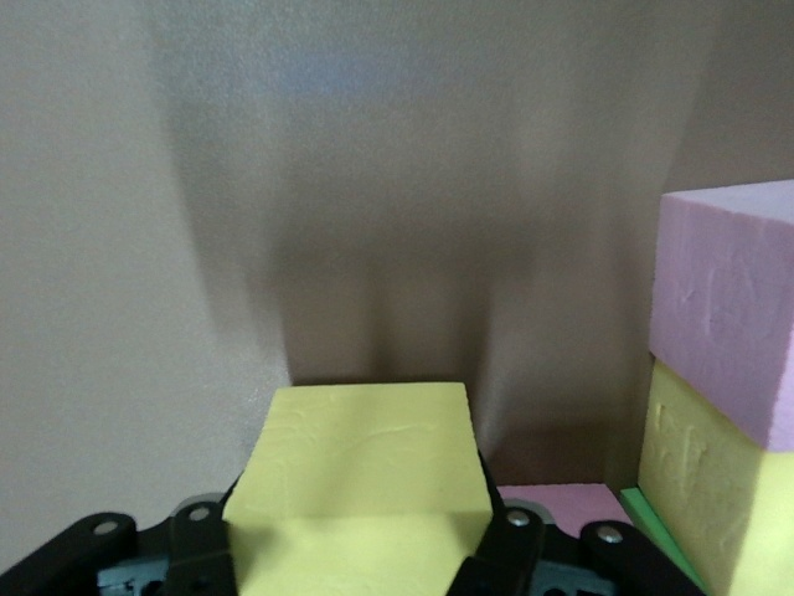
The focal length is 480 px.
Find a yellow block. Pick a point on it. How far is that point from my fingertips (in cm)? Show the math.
Where the fingertips would meet: pixel (370, 485), depth ≈ 16.4 cm
Yellow block: pixel (360, 497), depth ≈ 11.6 cm
Forward = object depth − fingertip depth = 11.6 − 16.4 = -4.8 cm
Right of the fingertips ≈ 0.1 cm
Down from the fingertips ≈ -1.5 cm
Distance = √(forward² + right² + down²) = √((-4.8)² + 0.1² + (-1.5)²) = 5.0 cm
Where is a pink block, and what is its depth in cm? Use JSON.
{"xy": [723, 286], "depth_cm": 13.5}
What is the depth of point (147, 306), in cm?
16.2
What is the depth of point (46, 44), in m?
0.134
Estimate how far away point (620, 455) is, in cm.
19.7
